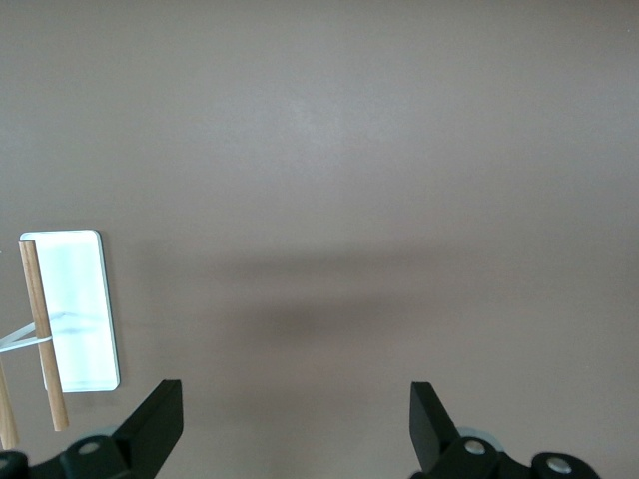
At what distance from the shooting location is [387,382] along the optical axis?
58.6 cm

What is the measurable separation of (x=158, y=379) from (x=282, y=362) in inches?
7.47

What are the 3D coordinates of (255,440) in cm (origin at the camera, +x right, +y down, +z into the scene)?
(-10.5, 30.7, 60.1)

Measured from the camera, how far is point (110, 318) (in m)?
0.558

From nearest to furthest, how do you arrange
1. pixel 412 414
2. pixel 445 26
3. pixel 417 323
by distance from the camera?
pixel 412 414
pixel 445 26
pixel 417 323

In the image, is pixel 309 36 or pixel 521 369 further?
pixel 521 369

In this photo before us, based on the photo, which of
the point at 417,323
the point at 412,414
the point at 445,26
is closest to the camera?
the point at 412,414

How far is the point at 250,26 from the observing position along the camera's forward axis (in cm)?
49.7

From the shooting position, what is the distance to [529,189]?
53.7 cm

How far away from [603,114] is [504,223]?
7.61 inches

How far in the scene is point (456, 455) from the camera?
0.101m

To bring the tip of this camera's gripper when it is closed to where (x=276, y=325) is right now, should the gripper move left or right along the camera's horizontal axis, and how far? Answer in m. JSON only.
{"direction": "left", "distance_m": 0.058}

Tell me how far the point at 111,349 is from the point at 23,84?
380 mm

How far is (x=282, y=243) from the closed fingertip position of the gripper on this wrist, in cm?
39.1

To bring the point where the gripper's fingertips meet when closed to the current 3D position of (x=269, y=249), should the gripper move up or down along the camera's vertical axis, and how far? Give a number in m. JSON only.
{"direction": "up", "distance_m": 0.054}

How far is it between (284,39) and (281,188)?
19.2cm

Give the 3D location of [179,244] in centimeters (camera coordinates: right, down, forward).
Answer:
(-20.3, 0.2, 54.6)

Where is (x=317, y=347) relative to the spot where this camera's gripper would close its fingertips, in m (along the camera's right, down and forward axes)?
(0.002, 0.092, 0.410)

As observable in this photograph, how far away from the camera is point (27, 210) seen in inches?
21.05

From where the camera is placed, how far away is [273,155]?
20.69 inches

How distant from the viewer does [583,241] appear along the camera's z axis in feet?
1.806

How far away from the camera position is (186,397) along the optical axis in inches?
23.11

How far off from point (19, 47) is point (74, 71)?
7.2 cm

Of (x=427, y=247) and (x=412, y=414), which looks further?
(x=427, y=247)

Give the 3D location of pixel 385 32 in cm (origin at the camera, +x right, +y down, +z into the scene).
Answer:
(8.2, -27.5, 50.0)

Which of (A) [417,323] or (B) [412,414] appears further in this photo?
(A) [417,323]

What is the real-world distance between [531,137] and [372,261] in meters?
0.275
